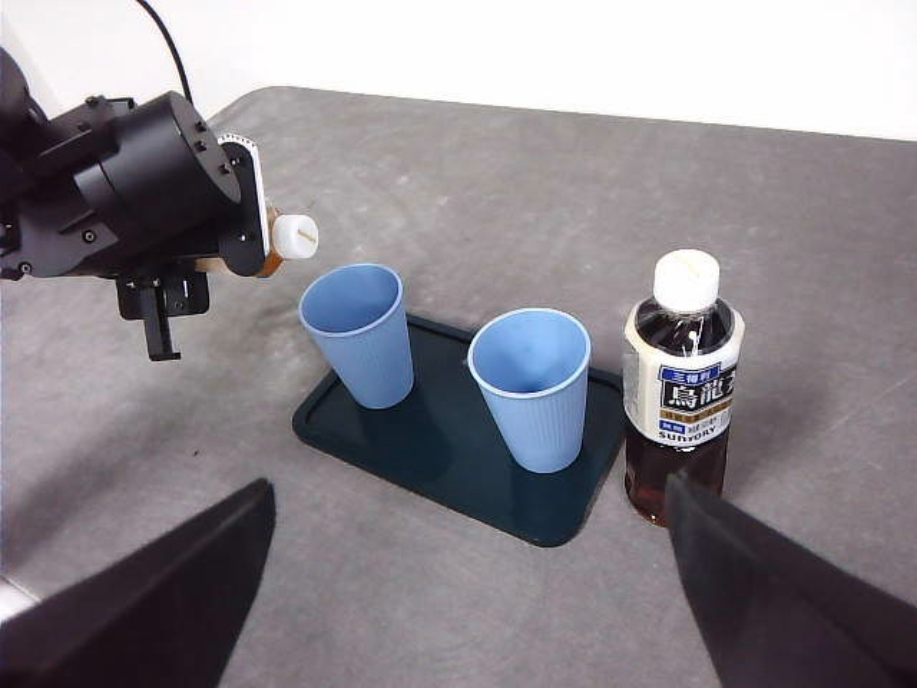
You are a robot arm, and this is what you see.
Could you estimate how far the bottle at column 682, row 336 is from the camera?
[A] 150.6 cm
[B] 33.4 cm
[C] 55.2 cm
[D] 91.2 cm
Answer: B
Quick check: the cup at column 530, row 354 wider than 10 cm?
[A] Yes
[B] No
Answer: B
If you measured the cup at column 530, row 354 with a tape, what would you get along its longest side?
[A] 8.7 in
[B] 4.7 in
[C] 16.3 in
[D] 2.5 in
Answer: B
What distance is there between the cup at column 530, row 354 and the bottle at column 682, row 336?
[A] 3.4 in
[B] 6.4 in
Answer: B
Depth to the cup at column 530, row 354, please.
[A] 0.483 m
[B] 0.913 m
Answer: A
